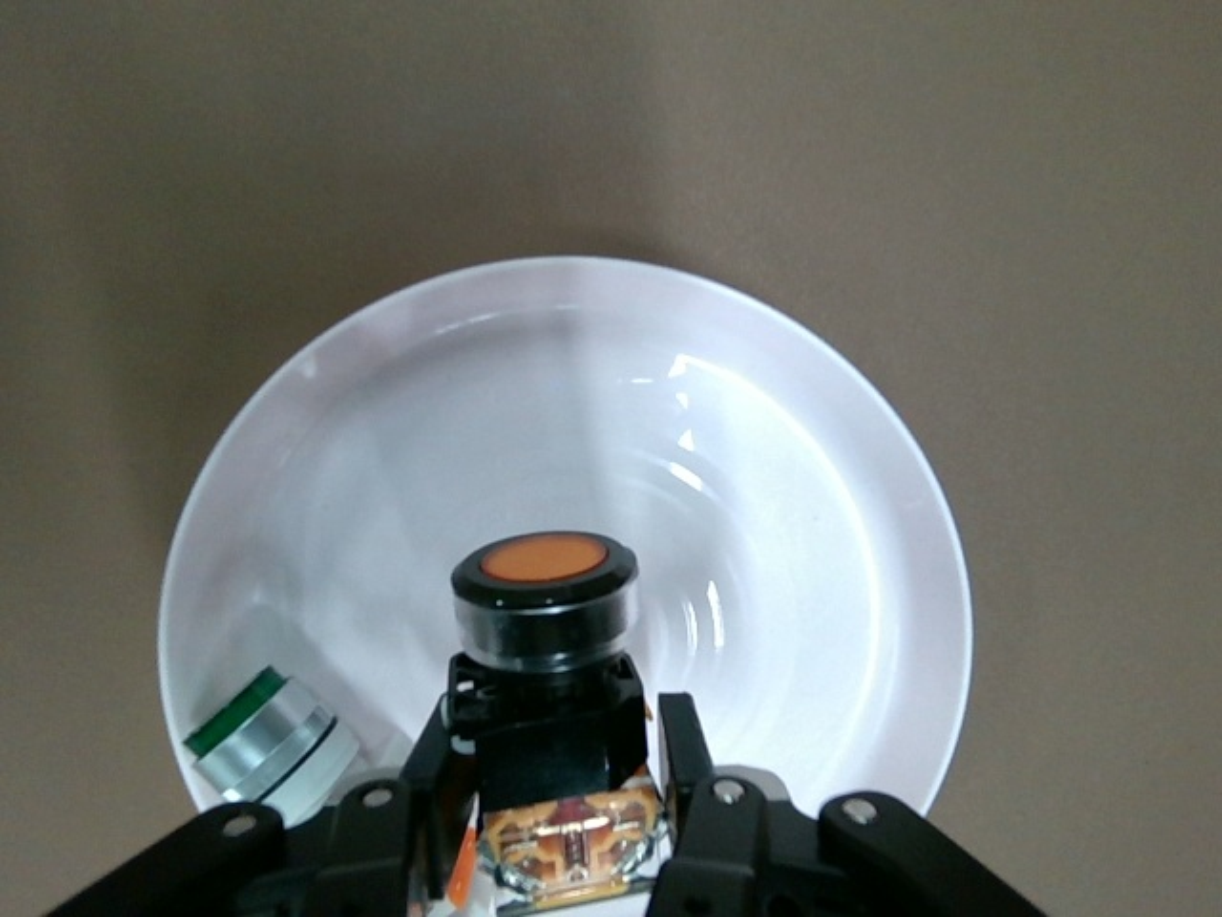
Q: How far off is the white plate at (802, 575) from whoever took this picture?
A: 18.2 centimeters from the camera.
